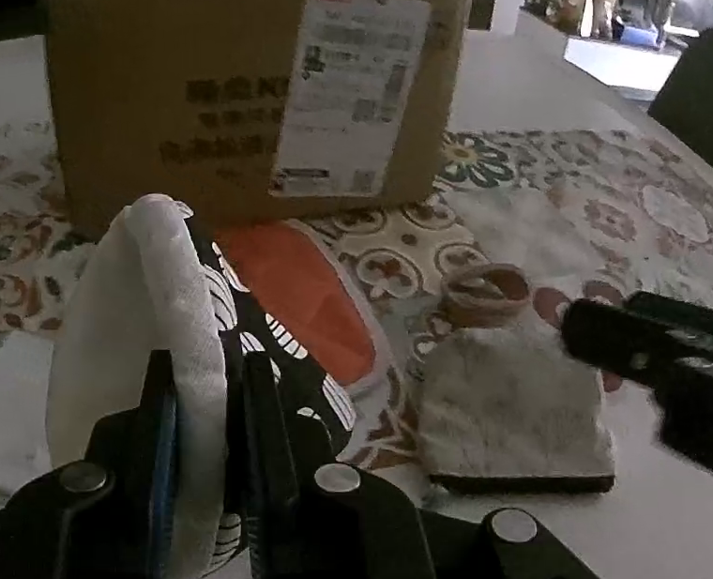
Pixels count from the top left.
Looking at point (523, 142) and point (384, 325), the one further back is point (523, 142).
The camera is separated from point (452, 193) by 42 centimetres.
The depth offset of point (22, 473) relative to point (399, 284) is -14 centimetres.
